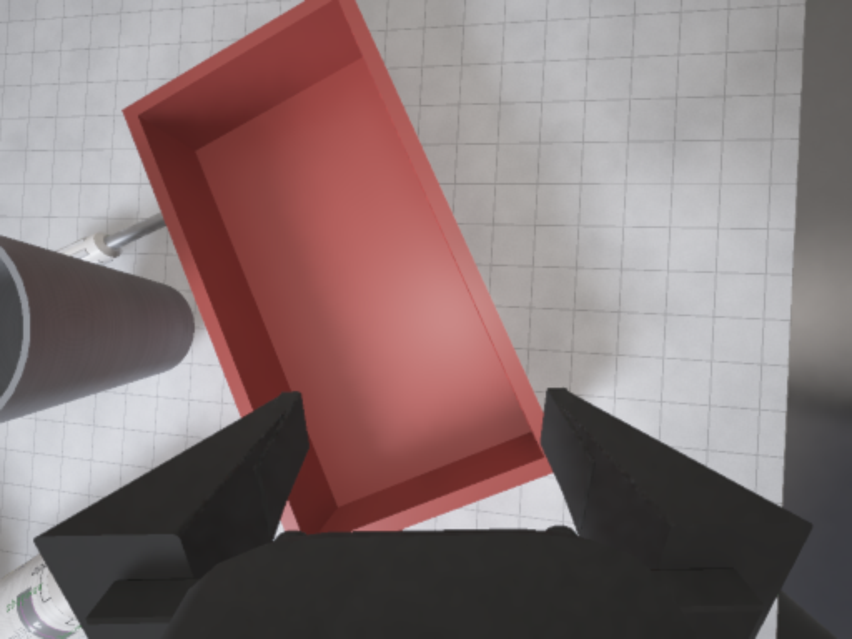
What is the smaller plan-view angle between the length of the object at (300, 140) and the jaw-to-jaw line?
Approx. 67 deg.
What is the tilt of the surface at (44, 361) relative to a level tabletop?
Approx. 82 deg.
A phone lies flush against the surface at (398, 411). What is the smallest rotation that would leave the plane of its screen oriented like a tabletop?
Approx. 0 deg.
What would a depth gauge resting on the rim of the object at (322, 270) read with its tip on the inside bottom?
Approx. 37 millimeters.
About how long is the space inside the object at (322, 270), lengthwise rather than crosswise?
Approx. 227 millimeters.
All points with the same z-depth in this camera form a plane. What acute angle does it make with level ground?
Approx. 8 deg.
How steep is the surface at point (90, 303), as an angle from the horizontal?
Approx. 82 deg.
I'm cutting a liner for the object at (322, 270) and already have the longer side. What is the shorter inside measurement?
Approx. 115 millimeters.
